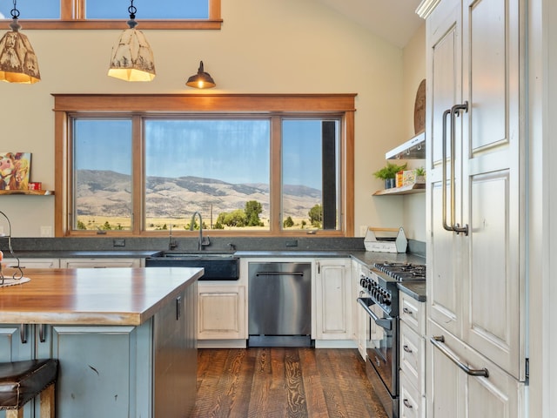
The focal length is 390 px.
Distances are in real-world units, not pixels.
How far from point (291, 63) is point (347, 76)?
62 cm

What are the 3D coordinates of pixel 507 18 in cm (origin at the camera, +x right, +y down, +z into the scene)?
(64, -53, 110)

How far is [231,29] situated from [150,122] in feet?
4.39

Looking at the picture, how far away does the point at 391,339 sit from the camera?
2.26m

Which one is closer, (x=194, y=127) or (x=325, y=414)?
(x=325, y=414)

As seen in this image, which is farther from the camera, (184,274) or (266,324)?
(266,324)

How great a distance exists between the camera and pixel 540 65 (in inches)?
38.4

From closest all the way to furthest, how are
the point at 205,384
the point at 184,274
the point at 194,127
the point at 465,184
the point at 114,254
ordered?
1. the point at 465,184
2. the point at 184,274
3. the point at 205,384
4. the point at 114,254
5. the point at 194,127

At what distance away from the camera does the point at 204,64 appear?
415 cm

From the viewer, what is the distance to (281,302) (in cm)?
366

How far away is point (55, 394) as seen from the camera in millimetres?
1625

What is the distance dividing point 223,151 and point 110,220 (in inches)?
57.4

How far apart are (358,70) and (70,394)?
3.78m

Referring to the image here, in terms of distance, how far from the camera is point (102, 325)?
1585 mm

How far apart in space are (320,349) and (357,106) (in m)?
2.49

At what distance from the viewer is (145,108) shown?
415 centimetres

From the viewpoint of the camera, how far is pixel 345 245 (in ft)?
13.5

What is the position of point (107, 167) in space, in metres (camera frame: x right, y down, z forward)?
(-1.90, -0.46, 4.32)

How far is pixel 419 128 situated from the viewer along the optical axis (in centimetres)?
360

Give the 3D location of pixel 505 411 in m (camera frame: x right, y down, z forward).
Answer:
(0.65, 0.58, 1.11)

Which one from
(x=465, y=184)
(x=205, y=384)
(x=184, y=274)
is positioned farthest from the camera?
(x=205, y=384)

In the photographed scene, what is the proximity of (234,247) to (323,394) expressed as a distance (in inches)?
71.9

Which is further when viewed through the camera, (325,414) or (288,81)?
(288,81)
